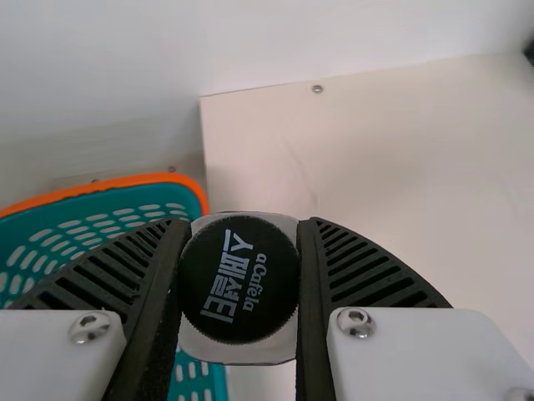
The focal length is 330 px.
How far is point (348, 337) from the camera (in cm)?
6.5
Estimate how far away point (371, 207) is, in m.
0.39
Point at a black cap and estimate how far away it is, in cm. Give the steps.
Pixel: (238, 267)
Edges: (239, 215), (239, 342)
Size in pixels = 342 − 215 = 127 px
Actual size ≈ 3.8 cm
Depth = focal length × actual size / size in pixels = 330 × 3.8 / 127 = 9.9 cm
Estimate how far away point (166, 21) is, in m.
0.36
